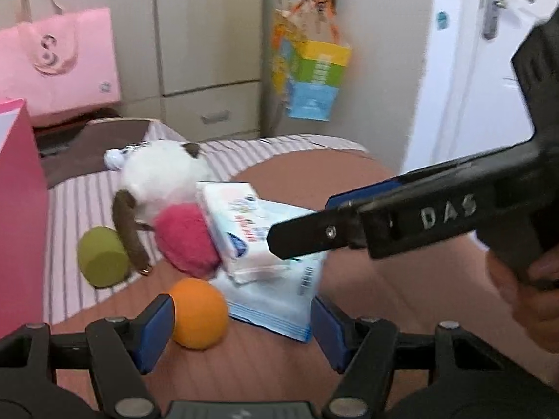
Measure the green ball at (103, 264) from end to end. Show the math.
True size ≈ 4.4 cm
Endpoints: (87, 231), (115, 286)
Size in the image = √((115 - 87)² + (286 - 231)²) = 62 px
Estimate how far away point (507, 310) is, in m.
0.234
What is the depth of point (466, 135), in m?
0.699
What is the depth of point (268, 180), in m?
0.378
